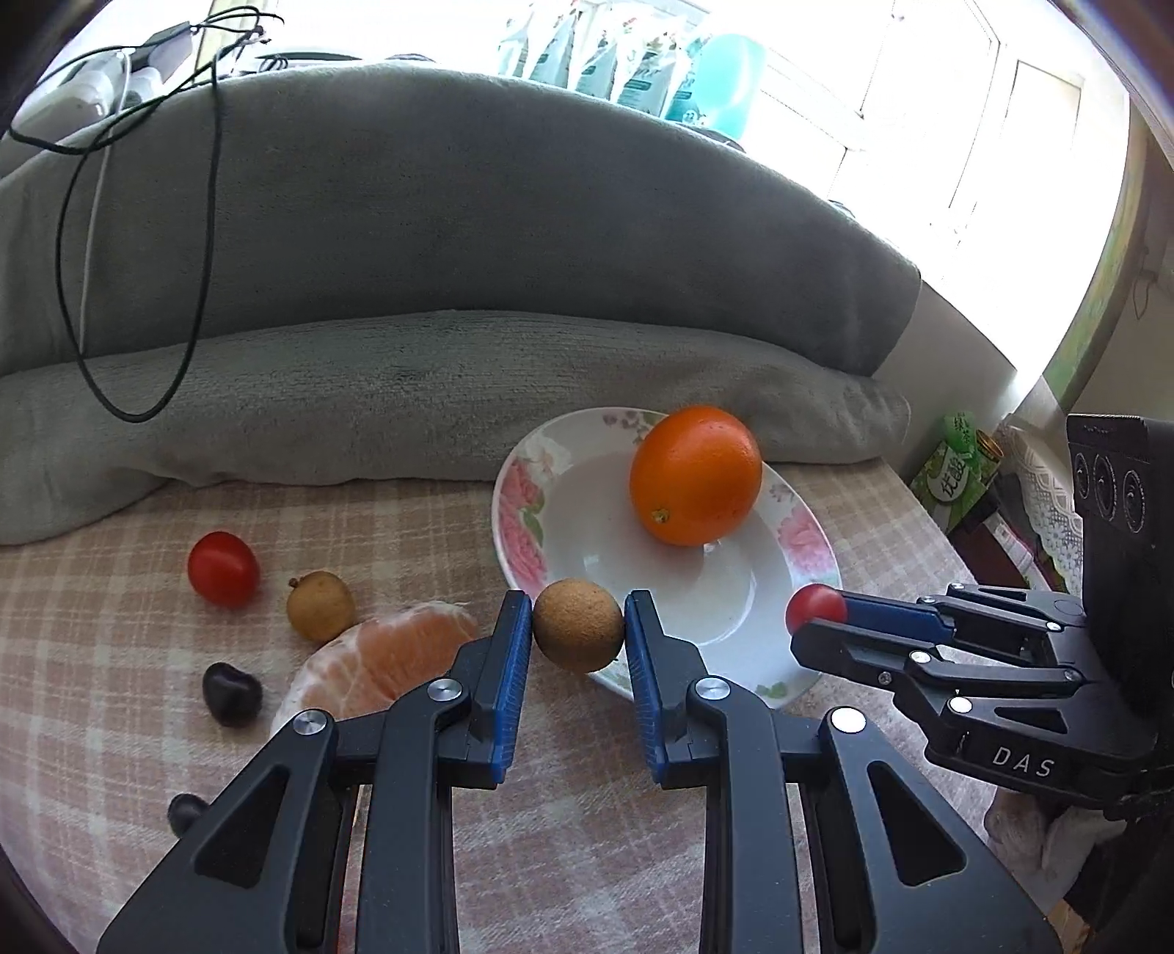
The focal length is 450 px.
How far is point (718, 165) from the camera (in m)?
0.194
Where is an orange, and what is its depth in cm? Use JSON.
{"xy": [695, 475], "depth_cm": 19.4}
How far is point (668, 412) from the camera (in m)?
0.265
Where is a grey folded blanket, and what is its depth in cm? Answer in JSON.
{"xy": [441, 397], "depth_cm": 19.5}
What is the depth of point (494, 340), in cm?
21.0
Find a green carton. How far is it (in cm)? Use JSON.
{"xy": [951, 470], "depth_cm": 54.3}
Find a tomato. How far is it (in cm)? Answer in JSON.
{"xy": [815, 606], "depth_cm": 14.6}
